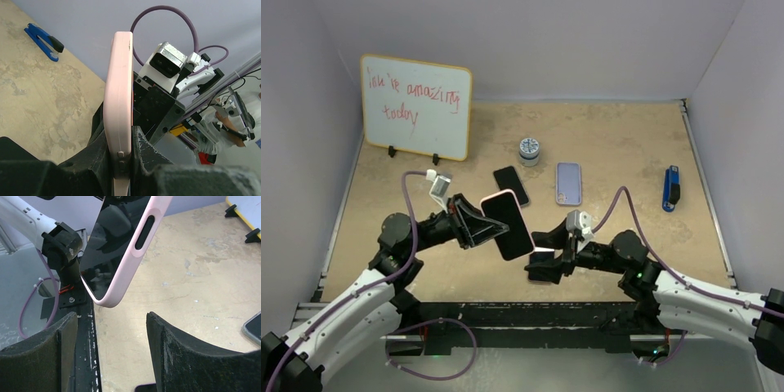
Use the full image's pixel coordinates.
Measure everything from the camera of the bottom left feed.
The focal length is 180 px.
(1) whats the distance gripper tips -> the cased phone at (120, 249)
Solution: 0.063 m.
